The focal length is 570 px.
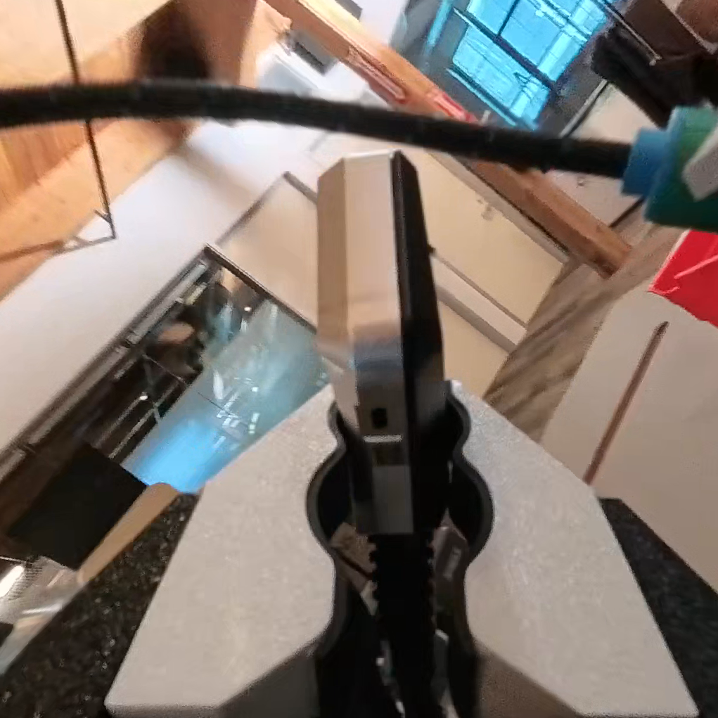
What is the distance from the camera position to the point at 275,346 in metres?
4.37

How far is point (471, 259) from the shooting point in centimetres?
512.4

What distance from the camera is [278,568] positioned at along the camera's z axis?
0.08 meters

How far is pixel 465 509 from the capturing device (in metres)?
0.10

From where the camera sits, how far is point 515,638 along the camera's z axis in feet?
0.21

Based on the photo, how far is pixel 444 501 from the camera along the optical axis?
0.11 metres

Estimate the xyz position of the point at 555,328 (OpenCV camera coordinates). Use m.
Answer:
(1.453, -0.186, 4.159)

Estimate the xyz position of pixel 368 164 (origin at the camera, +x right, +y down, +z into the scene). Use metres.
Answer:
(0.002, -0.029, 0.094)

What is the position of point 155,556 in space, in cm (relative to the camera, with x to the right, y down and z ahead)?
(-2.9, 2.9, 8.1)

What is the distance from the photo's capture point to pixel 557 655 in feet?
0.21

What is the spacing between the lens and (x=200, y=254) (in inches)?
175.29

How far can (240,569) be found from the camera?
0.256 feet
